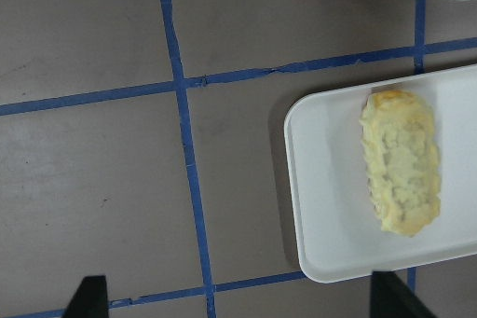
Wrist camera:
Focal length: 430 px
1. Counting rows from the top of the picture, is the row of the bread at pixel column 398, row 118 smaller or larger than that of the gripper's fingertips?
Smaller
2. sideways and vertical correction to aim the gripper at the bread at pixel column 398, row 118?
168 mm to the right, 42 mm up
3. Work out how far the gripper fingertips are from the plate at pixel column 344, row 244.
About 362 mm
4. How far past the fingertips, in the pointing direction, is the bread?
About 245 mm
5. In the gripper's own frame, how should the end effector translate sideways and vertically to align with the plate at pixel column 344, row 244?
144 mm to the right, 105 mm down
